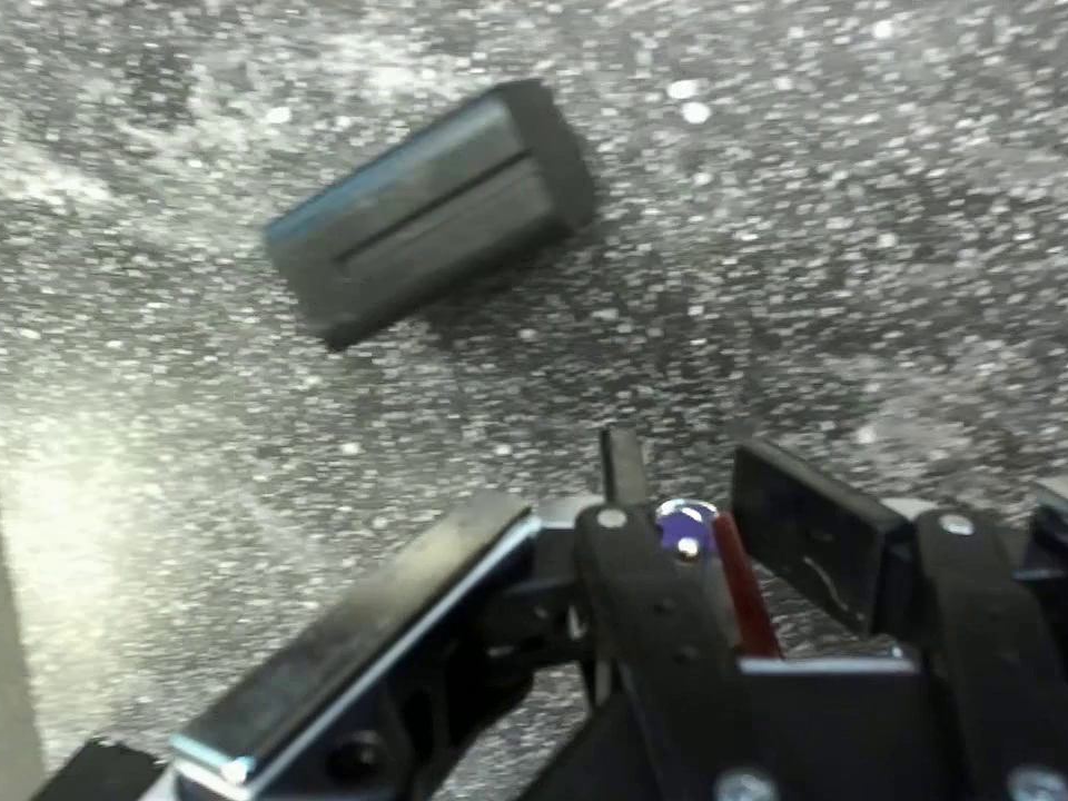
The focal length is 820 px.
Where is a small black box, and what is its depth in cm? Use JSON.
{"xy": [435, 213], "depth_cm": 21.5}
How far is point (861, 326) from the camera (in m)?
0.24
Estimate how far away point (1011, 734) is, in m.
0.07
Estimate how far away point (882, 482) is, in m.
0.26
